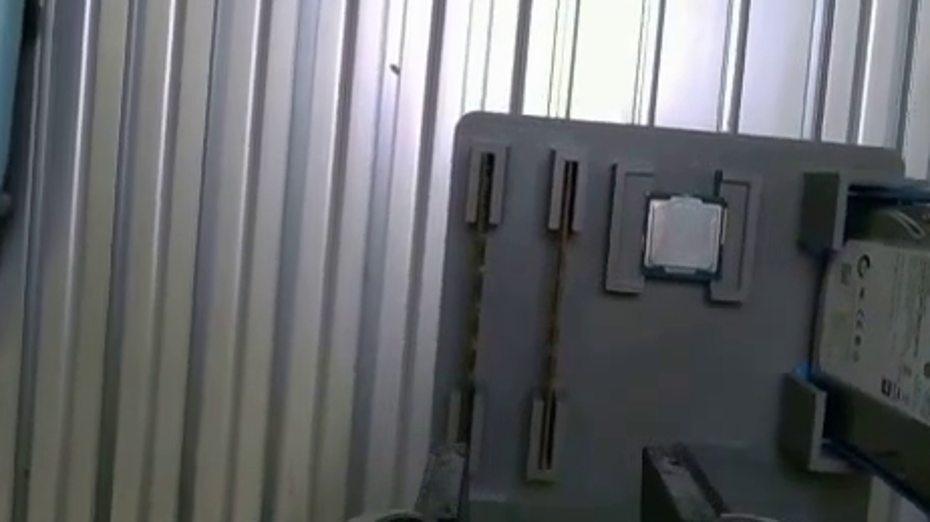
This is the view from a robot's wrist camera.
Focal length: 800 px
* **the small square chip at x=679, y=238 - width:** 3 centimetres.
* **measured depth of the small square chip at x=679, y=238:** 35 centimetres.
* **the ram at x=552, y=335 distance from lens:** 36 centimetres.
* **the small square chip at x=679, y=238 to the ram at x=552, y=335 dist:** 7 centimetres.
